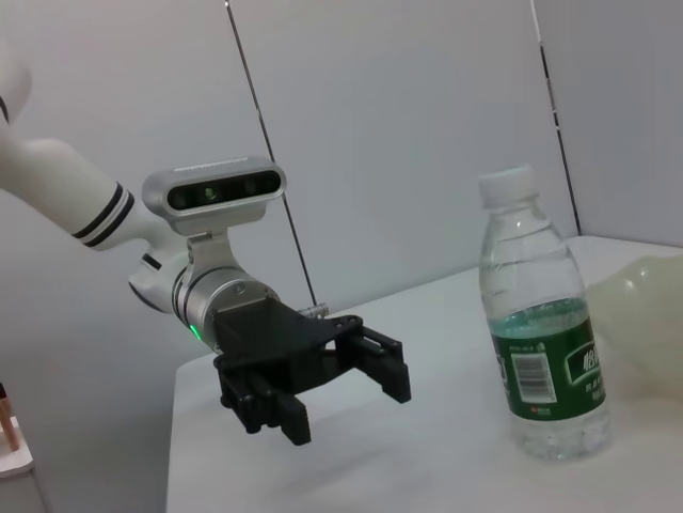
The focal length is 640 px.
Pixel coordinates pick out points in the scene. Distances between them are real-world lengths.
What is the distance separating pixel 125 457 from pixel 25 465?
0.403 meters

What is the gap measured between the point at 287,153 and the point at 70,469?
1.598 feet

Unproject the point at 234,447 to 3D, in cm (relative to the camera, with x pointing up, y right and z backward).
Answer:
(-15.6, -9.4, -53.5)

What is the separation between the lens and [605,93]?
2.650 feet

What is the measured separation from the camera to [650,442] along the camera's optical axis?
388 millimetres

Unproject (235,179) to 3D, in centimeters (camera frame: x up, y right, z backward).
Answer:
(5.4, -7.8, -44.5)

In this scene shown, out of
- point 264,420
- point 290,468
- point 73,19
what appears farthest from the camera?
point 73,19

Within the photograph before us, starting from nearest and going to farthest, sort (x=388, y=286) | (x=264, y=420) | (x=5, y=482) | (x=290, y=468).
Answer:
(x=264, y=420)
(x=290, y=468)
(x=388, y=286)
(x=5, y=482)

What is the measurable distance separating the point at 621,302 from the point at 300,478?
0.282 meters

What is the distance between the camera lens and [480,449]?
1.411ft

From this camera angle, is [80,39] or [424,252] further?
[424,252]

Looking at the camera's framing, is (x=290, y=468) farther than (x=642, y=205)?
No

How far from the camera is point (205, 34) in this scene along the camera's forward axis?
800 millimetres

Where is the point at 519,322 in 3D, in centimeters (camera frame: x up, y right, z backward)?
(-3.8, 10.0, -37.8)

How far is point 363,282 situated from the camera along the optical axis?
2.917 feet

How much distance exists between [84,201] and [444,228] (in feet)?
1.704

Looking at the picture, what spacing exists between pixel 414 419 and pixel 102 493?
1.735ft

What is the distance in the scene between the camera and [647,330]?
1.658 feet

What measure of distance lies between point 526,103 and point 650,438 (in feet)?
2.019

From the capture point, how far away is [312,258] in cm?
86.9

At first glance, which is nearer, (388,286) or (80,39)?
(80,39)

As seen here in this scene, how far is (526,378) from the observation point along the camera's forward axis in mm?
384

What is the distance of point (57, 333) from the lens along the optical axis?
797 mm
